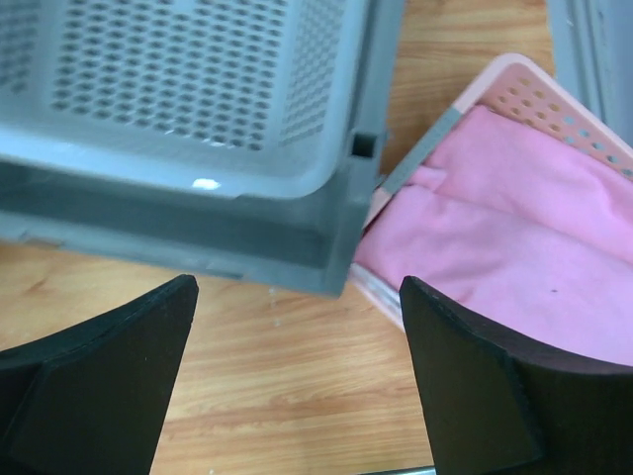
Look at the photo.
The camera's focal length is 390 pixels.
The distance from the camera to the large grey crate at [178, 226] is 12.6 inches.
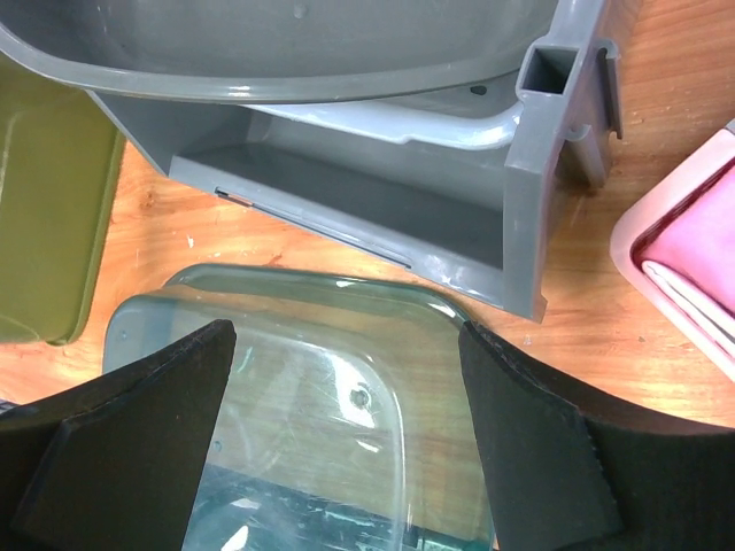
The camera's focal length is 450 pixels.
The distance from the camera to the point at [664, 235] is 7.5 inches.
